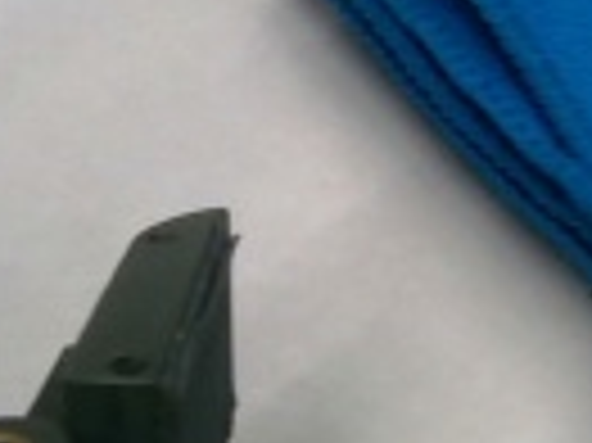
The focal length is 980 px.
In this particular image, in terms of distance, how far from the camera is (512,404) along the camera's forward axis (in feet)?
0.483

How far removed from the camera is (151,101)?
0.550ft

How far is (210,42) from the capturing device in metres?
0.176

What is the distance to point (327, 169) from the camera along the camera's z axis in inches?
6.49

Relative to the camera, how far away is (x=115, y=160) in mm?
161

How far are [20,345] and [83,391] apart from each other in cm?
7.5

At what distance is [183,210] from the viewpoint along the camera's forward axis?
158 mm

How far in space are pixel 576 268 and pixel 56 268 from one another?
8.2 cm

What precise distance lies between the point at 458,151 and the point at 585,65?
2.6 cm

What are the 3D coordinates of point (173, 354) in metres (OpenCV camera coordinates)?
(-0.009, 0.010, 0.076)

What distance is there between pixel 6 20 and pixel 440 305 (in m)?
0.090

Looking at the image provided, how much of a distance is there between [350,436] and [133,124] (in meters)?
0.063

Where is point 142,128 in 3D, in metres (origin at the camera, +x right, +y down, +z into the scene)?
(-0.026, -0.015, 0.165)

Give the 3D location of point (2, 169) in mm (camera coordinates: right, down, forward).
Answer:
(-47, -8, 157)

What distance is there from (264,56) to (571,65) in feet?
0.175

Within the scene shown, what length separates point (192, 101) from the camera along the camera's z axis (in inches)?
6.64

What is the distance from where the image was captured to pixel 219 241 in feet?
0.323

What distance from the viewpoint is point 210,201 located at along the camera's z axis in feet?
0.522
